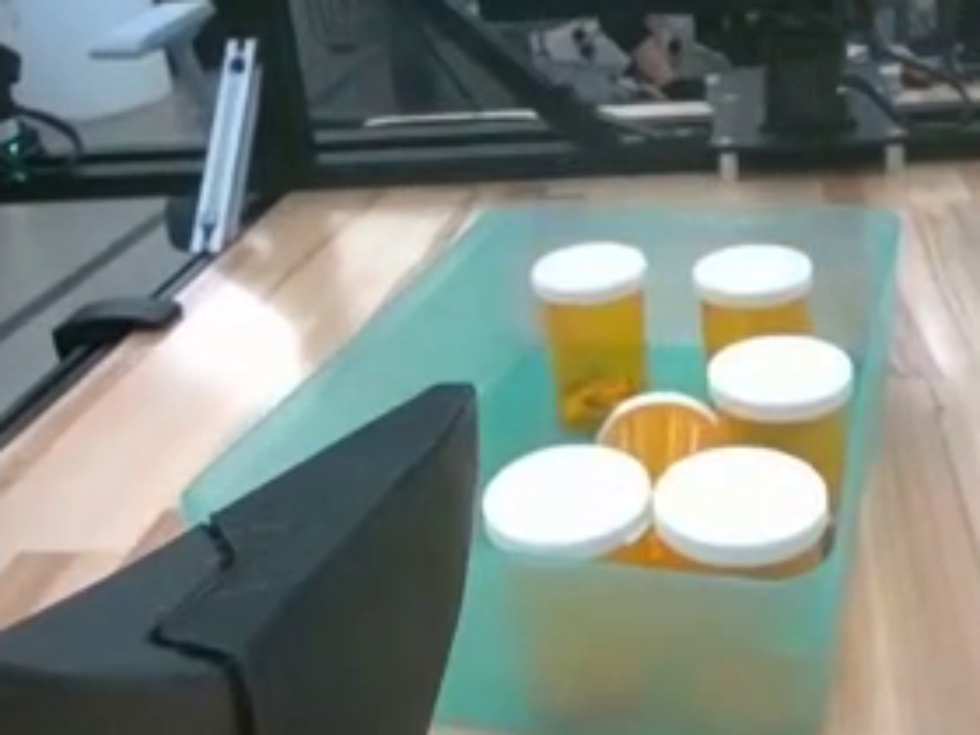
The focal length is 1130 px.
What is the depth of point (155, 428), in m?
0.493
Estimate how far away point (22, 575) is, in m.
0.400
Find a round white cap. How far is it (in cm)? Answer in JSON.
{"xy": [785, 376], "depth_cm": 35.0}
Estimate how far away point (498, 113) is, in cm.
84.3
